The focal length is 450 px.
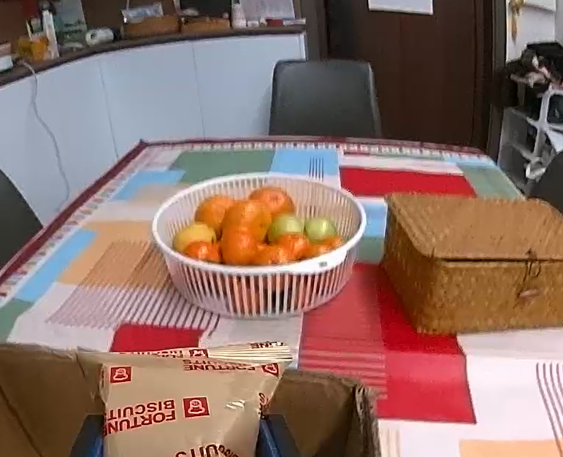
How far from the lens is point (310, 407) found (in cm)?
21.6

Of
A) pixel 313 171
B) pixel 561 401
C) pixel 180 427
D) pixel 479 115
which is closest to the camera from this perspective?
pixel 180 427

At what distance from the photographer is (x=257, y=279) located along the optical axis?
447 millimetres

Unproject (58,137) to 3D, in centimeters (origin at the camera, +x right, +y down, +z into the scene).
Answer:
(-78.9, -36.0, 148.5)

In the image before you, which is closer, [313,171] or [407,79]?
[313,171]

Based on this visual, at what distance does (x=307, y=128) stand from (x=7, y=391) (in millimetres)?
1431

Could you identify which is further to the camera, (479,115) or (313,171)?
(479,115)

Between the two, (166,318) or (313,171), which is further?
(313,171)

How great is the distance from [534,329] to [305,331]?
0.275 meters

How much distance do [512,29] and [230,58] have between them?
4.482 feet

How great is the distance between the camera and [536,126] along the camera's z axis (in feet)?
5.723

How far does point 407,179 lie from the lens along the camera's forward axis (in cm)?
85.3

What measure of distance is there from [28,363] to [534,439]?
0.411 metres

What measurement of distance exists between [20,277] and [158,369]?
54.4 centimetres

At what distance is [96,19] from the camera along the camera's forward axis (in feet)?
6.411

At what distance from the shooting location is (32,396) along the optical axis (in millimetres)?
239

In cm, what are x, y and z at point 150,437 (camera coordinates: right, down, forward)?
(-3.0, 4.9, 9.4)

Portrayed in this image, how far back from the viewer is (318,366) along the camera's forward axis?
0.417 metres

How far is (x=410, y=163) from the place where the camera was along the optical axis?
36.96 inches

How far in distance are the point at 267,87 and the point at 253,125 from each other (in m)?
0.176

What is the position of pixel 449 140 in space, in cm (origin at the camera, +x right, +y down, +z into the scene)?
(92.6, -49.8, 232.1)

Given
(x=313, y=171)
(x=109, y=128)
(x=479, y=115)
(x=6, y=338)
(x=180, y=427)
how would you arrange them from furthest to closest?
(x=479, y=115) > (x=109, y=128) > (x=313, y=171) > (x=6, y=338) > (x=180, y=427)

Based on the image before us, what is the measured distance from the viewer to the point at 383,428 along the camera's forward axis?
34.8cm
